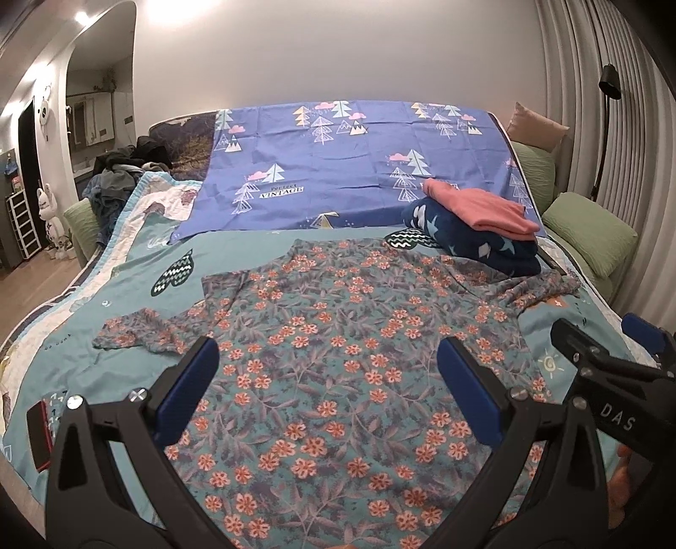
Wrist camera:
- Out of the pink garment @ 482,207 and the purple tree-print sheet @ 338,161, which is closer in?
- the pink garment
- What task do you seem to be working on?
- You seem to be folding clothes and stacking them on the bed.
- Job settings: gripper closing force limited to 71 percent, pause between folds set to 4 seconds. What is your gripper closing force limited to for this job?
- 71 percent
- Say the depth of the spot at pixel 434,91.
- 107.4 centimetres
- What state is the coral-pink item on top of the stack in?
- Folded
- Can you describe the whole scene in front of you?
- A floral long-sleeved garment is spread out on a bed or sofa covered with a teal cloth, with a purple-blue tree-print cloth behind it. A small stack of clothes sits near the back right, and a pile of dark clothes lies at the back left. Green cushions, grey curtains and a black lamp are on the right, and black gripper arms with blue pads are in the foreground.
